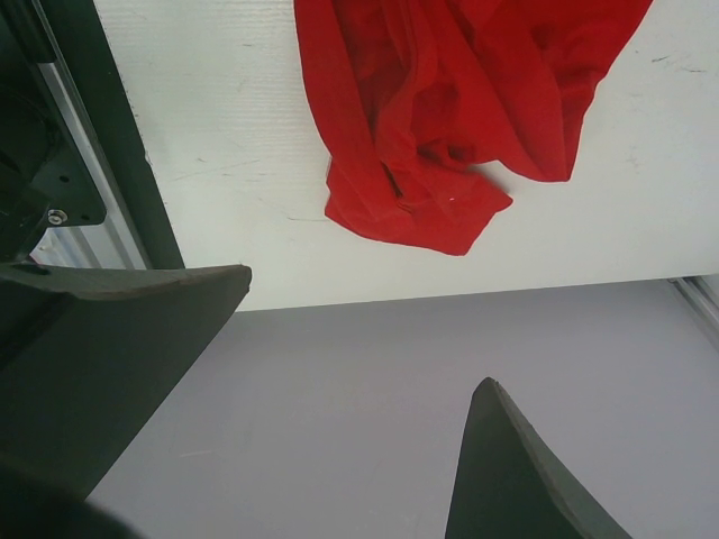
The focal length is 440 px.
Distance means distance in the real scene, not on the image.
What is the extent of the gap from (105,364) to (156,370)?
0.080 ft

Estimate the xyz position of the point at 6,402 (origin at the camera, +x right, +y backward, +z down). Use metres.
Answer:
(-0.058, -0.071, 0.021)

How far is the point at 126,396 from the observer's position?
0.11m

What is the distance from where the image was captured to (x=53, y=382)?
8.0 cm

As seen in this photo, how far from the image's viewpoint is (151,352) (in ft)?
0.37

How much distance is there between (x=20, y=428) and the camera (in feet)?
0.25

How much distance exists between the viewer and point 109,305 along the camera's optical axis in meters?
0.09

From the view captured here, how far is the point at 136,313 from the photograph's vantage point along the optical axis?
0.10 m

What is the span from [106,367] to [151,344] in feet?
0.05

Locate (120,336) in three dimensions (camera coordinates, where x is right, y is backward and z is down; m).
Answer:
(-0.053, -0.096, 0.013)

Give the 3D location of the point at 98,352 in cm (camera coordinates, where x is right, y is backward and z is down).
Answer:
(-5.4, -9.0, 1.6)

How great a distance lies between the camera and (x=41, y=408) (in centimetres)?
7.9

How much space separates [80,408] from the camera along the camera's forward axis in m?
0.09

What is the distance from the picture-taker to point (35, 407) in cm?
7.7
